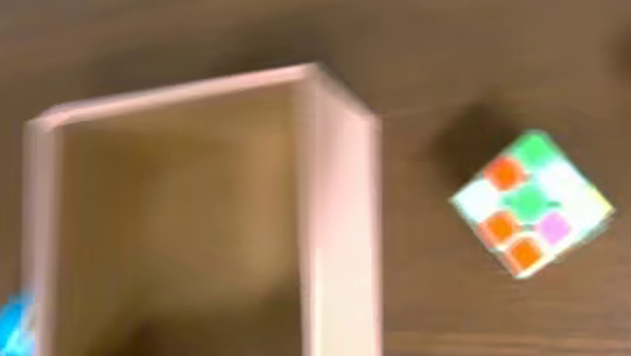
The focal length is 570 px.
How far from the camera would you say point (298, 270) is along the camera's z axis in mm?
394

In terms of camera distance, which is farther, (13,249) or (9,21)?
(9,21)

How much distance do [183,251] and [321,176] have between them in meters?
0.180

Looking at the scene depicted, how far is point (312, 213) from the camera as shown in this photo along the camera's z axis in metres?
0.285

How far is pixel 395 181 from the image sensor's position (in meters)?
0.377

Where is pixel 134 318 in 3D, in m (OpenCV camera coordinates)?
(-0.131, 0.103, 0.420)

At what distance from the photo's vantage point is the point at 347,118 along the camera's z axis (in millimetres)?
348

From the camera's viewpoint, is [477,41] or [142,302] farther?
[142,302]

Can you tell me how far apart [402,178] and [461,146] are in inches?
1.73

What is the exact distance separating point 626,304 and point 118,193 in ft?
1.133

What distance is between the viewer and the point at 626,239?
1.024 ft

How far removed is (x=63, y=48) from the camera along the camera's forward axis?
1.738 feet

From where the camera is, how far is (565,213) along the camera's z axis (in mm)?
278

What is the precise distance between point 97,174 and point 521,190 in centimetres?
28.5

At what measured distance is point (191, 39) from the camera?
1.548 ft

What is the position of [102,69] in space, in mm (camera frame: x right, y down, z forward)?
(-178, -91, 506)

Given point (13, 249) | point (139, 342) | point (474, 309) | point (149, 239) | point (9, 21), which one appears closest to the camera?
point (474, 309)

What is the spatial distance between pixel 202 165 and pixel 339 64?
0.128m

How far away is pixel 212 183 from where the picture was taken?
0.436m

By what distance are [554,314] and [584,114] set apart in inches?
4.81

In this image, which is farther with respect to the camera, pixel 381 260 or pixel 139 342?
pixel 139 342

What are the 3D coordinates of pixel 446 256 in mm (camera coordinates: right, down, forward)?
(84, 50, 354)

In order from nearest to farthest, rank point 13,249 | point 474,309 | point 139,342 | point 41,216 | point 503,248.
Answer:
point 503,248 → point 474,309 → point 41,216 → point 139,342 → point 13,249
